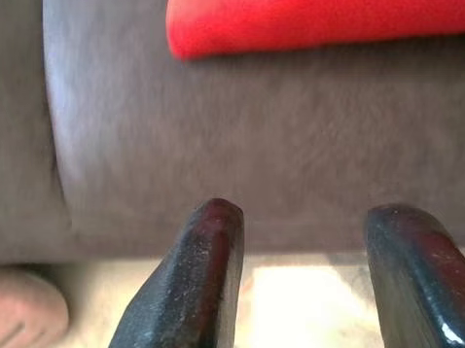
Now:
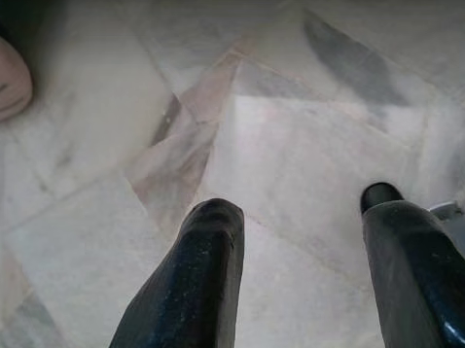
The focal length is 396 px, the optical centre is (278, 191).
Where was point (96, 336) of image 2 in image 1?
out of view
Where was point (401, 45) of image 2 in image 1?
hidden
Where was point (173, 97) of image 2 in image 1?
hidden
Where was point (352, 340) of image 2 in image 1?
out of view
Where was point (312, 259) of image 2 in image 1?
out of view
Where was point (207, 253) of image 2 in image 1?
on the gripper
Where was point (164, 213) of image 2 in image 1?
out of view
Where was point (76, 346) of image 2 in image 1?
out of view
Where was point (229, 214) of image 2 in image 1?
on the gripper
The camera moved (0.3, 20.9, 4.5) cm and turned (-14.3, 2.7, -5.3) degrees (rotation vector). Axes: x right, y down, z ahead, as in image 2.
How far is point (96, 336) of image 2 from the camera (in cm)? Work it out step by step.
Match in image 1: out of view, so can't triangulate
Estimated depth ≈ 73.0 cm
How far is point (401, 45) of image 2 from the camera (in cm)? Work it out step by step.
Match in image 1: hidden, so can't triangulate
Estimated depth ≈ 61.3 cm
